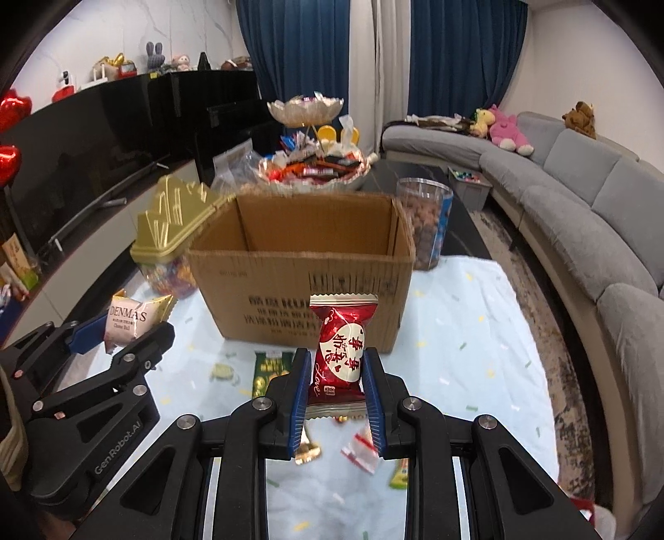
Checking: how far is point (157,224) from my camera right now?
33.0 cm.
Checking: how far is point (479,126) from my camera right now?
174.9 cm.
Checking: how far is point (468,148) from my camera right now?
149.3 cm.
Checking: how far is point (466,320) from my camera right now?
35.0 cm.
